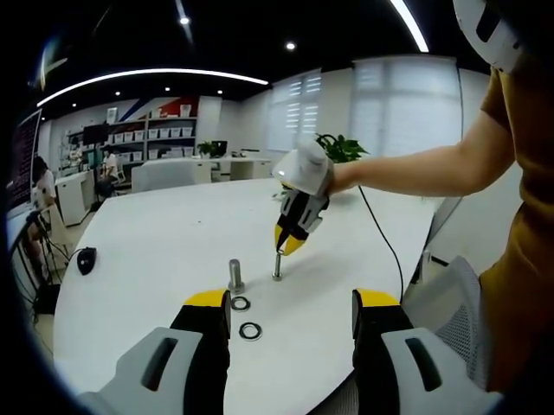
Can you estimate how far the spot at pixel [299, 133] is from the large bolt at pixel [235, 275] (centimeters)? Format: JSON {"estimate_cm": 331}
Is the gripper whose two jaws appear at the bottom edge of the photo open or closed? The gripper at the bottom edge is open.
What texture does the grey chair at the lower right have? A mesh texture
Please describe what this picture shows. A wide-angle view of an office shows a white table with two metal bolts, two rings and a black computer mouse, while a person's arm reaches in with a hand-held gripper toward one of the bolts.
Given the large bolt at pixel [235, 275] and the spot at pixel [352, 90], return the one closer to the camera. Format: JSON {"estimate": "large bolt at pixel [235, 275]"}
